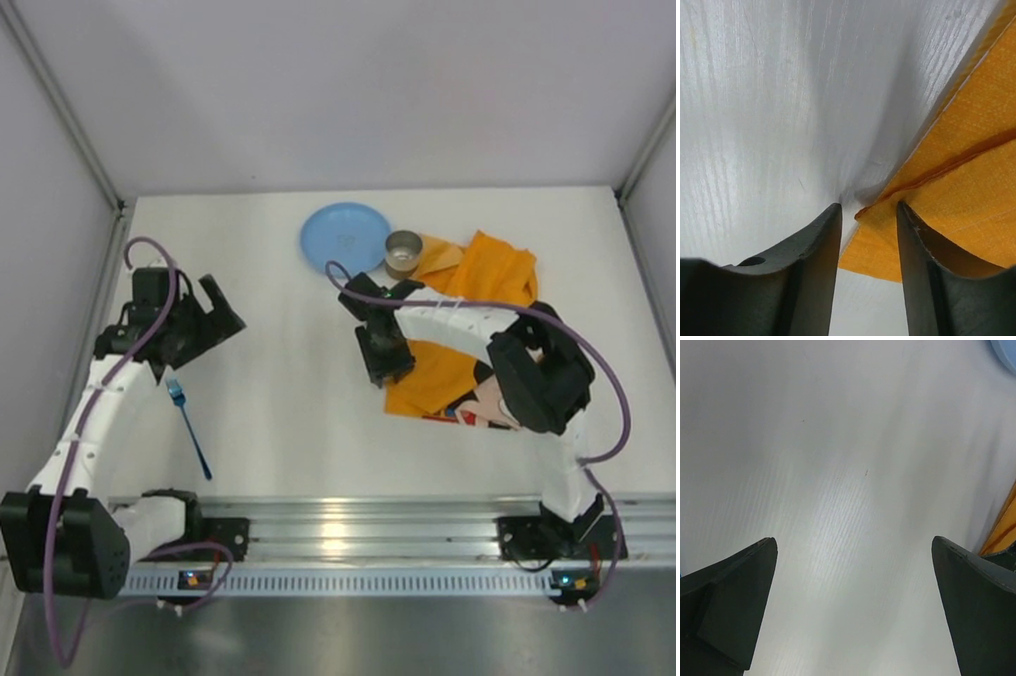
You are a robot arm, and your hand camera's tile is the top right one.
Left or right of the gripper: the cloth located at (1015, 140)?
Right.
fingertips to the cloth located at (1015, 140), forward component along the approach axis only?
~0.7 cm.
